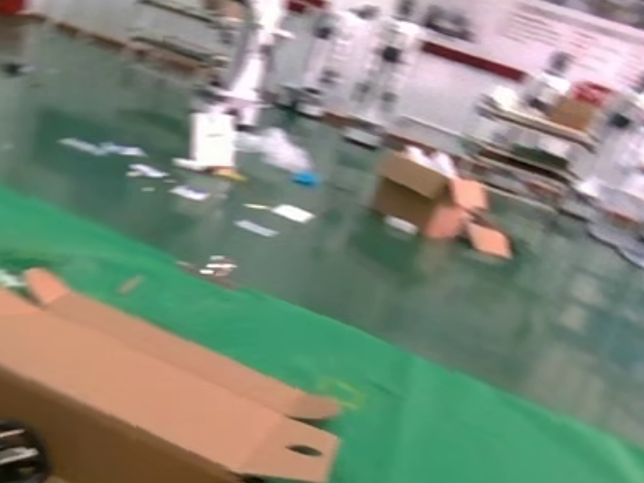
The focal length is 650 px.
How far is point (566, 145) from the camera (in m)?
4.979
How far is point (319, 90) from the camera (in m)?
5.546
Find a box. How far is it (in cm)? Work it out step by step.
Pixel: (417, 195)
Opposite edges: (381, 180), (468, 216)
Apparent span = √((468 - 381)² + (216 - 180)²) = 94 px
Real span ≈ 58.4 cm
Distance from the camera = focal length × real span / apparent span = 650 × 58.4 / 94 = 403.8 cm
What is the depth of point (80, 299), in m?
0.600
